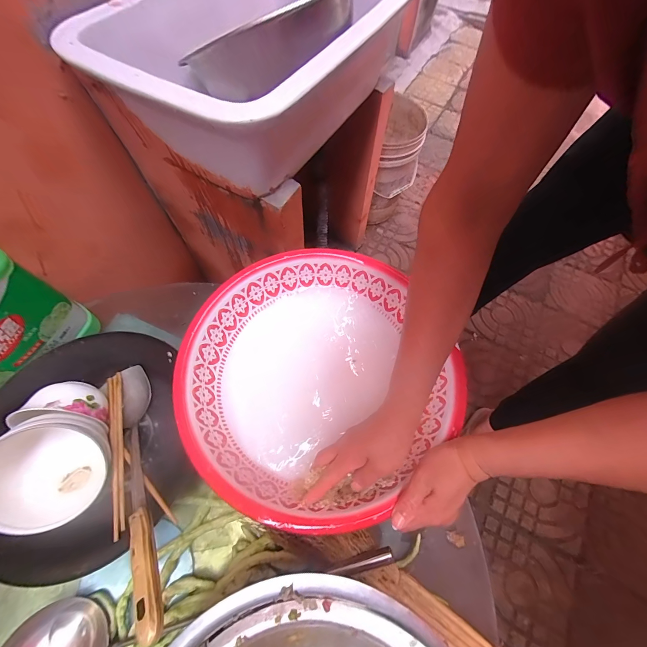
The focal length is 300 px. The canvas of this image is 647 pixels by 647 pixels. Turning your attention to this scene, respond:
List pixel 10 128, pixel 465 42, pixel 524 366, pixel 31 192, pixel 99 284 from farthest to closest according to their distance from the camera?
pixel 465 42 → pixel 524 366 → pixel 99 284 → pixel 31 192 → pixel 10 128

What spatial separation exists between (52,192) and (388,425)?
704 millimetres

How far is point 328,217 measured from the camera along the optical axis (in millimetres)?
1037

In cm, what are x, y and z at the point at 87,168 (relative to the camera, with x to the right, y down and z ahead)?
(-46.2, -30.3, 57.7)

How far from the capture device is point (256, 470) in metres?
0.41

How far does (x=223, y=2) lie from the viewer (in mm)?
587

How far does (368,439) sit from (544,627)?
894 millimetres

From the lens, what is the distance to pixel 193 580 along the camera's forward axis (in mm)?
391

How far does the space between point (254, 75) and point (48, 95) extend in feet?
1.08

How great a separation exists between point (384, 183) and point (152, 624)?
3.896 ft

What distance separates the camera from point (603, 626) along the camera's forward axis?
2.431ft

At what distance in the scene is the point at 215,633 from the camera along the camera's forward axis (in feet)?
0.92

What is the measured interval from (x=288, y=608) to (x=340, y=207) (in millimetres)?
1014

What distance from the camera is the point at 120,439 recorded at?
1.450 feet

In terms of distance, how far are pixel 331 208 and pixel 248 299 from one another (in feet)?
2.15

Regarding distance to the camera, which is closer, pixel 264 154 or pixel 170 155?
pixel 264 154

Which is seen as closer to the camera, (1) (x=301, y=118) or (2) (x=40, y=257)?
(1) (x=301, y=118)

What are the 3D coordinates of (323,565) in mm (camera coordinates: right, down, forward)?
(0, 297, 361)

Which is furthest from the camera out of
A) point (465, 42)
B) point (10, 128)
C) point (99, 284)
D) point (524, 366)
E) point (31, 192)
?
point (465, 42)

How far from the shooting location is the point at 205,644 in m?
0.28

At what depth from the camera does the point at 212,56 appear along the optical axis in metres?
0.45

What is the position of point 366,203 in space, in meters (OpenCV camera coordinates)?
(0.149, -0.412, 1.015)

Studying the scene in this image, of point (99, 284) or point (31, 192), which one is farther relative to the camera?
point (99, 284)
